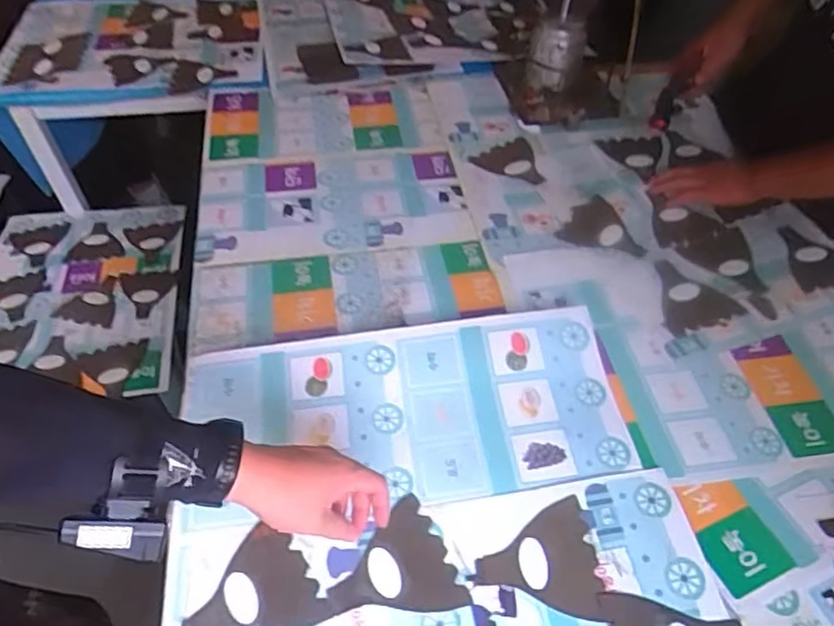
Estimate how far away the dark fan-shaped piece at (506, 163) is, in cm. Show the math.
Opposite edges: (467, 160), (535, 160)
Real size: about 11.6 cm
Apparent size = 535 - 467 = 68 px
Focal length: about 600 px
Depth = focal length * real size / apparent size = 600 * 11.6 / 68 = 102.4 cm
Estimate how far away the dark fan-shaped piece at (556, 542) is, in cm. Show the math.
Opposite edges: (474, 581), (603, 581)
Real size: about 13.1 cm
Apparent size = 603 - 474 = 129 px
Depth = focal length * real size / apparent size = 600 * 13.1 / 129 = 60.9 cm
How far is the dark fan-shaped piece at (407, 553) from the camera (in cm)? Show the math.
Opposite edges: (328, 592), (468, 592)
Real size: about 14.0 cm
Apparent size = 468 - 328 = 140 px
Depth = focal length * real size / apparent size = 600 * 14.0 / 140 = 60.0 cm
